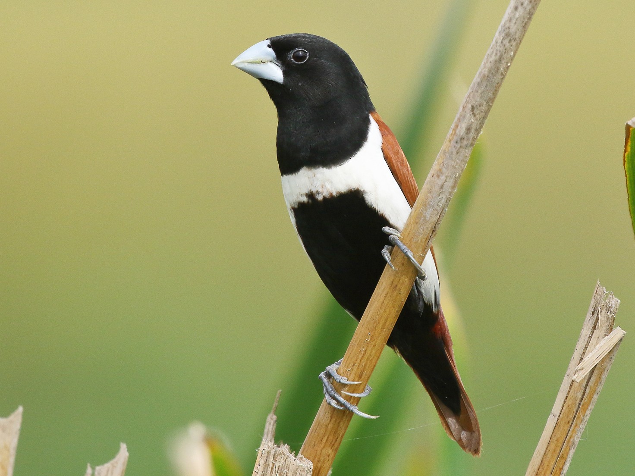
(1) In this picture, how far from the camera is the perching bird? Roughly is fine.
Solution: around 20 cm
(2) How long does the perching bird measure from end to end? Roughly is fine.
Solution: around 10 cm
